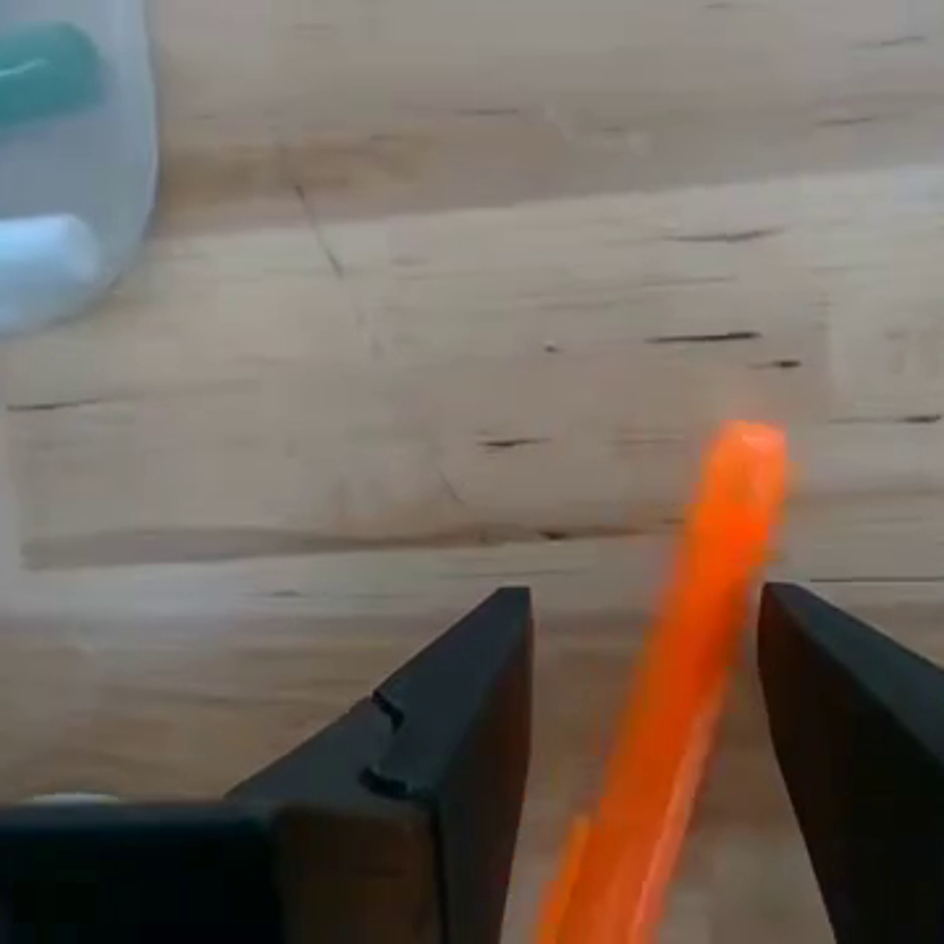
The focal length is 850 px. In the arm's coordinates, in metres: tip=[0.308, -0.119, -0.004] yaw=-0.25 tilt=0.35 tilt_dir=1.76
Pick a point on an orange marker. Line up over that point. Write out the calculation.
Orange marker: pixel (688, 630)
Spot straight below the gripper: (662, 608)
Gap right in the image ≈ 0.004 m
Gap up in the image ≈ -0.002 m
Image right, in the arm's axes = (cos(yaw), sin(yaw)) = (cos(-0.25), sin(-0.25)) = (0.969, -0.247)
Image up, in the arm's axes = (-sin(yaw), cos(yaw)) = (0.247, 0.969)
Move = gap right × image right + gap up × image up = 0.004 × (0.969, -0.247) + (-0.002) × (0.247, 0.969) = (0.003, -0.003) m
Target = tip + move = (0.308, -0.119) + (0.003, -0.003) = (0.311, -0.122) m
Distance to move = √(0.003² + (-0.003)²) = 0.004 m
Lined up before moving (within 0.02 m)? 0.004 < 0.02, so yes
